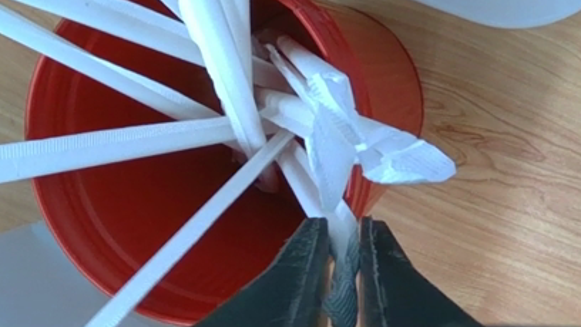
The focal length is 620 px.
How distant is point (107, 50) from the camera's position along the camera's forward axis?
206 millimetres

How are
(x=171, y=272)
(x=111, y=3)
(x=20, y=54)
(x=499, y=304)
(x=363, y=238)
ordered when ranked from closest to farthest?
(x=363, y=238), (x=111, y=3), (x=171, y=272), (x=499, y=304), (x=20, y=54)

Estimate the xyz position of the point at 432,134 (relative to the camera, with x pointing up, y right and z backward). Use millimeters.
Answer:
(15, 72, -304)

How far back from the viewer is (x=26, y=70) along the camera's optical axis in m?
0.372

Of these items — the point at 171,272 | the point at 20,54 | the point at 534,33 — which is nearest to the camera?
the point at 171,272

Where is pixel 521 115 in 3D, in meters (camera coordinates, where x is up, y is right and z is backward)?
(0.023, 0.113, -0.289)

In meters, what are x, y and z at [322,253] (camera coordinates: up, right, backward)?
(-0.018, 0.007, -0.119)

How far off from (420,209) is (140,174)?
148 mm

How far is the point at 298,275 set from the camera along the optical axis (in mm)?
105

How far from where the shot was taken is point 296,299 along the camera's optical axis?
9.4cm

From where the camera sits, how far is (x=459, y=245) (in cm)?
30.9

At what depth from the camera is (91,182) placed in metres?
0.213

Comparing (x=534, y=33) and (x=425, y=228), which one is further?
(x=425, y=228)

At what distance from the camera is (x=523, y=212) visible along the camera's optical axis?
0.297 meters

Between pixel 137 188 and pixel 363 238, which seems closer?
pixel 363 238

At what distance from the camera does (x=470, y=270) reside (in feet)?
1.016

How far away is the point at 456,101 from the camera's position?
29.8 centimetres

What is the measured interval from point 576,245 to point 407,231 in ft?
0.273

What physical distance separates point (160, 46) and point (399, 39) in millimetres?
150

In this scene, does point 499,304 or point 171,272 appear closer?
point 171,272

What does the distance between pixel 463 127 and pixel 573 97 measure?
5.3 cm

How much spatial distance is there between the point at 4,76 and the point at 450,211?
0.271m
